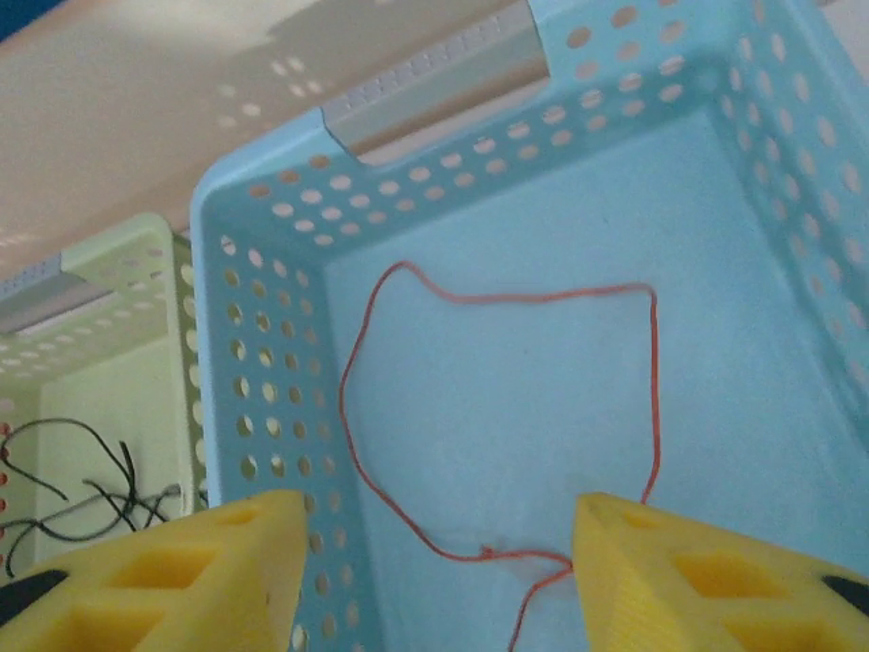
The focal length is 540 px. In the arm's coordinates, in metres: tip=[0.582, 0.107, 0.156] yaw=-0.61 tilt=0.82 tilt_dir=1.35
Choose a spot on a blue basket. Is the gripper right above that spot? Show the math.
Blue basket: at (258, 340)
Spot straight below the gripper: (559, 497)
Error right in the picture ~ -0.108 m
Error up in the picture ~ 0.060 m
Picture right, in the arm's axes = (cos(yaw), sin(yaw)) = (cos(-0.61), sin(-0.61)) = (0.820, -0.573)
Picture up, in the arm's axes = (-sin(yaw), cos(yaw)) = (0.573, 0.820)
Move = error right * picture right + error up * picture up = -0.108 * (0.820, -0.573) + 0.060 * (0.573, 0.820) = (-0.054, 0.111) m
Target = tip + move = (0.582, 0.107) + (-0.054, 0.111) = (0.528, 0.218) m
Length of the move = sqrt((-0.054)**2 + 0.111**2) = 0.123 m
Lined up (within 0.02 m)? 0.123 >= 0.02, so no
